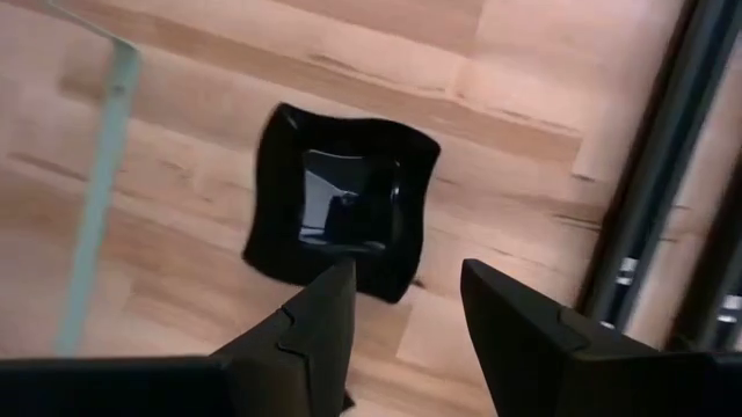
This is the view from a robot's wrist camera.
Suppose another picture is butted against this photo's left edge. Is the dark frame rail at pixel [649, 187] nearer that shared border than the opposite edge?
No.
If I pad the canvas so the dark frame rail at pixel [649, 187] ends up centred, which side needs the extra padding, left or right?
Right.
